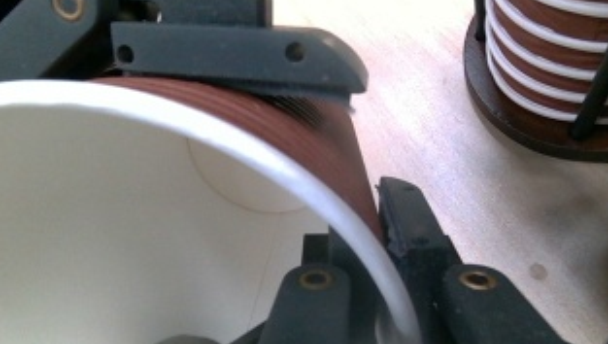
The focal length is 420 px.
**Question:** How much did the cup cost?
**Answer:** Can't tell from the photo.

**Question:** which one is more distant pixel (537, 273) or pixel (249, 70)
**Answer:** Pixel (537, 273).

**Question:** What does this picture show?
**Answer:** A close-up of a white-lined cup with a brown ribbed outside between dark gripper fingers, with a dark holder containing brown and white ringed items on a pale surface behind it.

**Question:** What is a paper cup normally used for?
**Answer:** It is normally used for holding drinks.

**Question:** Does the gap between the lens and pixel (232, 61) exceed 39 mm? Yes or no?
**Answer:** Yes.

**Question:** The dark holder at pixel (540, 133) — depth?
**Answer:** Roughly 167 mm.

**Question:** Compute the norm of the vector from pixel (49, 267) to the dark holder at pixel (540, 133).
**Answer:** Roughly 176 mm.

